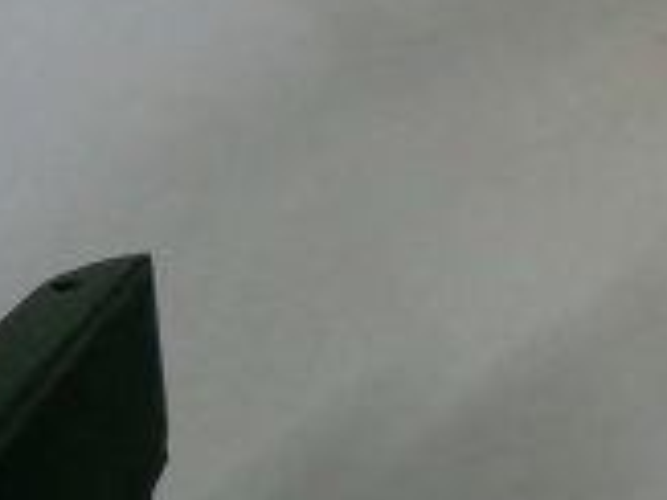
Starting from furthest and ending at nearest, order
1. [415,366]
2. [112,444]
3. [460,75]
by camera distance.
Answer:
[460,75]
[415,366]
[112,444]

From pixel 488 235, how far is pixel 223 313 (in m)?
0.04

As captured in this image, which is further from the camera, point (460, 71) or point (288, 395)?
point (460, 71)

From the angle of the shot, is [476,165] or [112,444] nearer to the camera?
[112,444]

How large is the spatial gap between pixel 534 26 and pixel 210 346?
82mm

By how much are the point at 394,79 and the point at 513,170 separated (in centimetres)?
2.8

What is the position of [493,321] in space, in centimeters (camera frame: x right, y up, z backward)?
(2.5, -1.1, -13.8)

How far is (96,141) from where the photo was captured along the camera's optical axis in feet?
0.52

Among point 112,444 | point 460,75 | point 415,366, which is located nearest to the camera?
point 112,444

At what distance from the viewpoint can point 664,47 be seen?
157mm

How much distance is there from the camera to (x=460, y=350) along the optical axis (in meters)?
0.14

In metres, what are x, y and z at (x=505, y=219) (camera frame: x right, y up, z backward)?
(0.029, 0.005, -0.146)

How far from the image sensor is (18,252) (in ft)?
0.50

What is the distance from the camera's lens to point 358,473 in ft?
0.43

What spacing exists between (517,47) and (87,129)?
0.256ft

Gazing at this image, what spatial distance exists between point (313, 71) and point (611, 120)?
5.4cm

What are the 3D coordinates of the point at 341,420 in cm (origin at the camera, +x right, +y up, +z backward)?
(0.2, -2.5, -13.4)

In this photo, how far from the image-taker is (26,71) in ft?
0.55

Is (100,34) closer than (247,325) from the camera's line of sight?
No

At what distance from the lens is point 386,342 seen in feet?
0.46

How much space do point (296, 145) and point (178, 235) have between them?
1.00 inches

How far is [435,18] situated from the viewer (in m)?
0.16

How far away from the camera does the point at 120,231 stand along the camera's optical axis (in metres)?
0.15
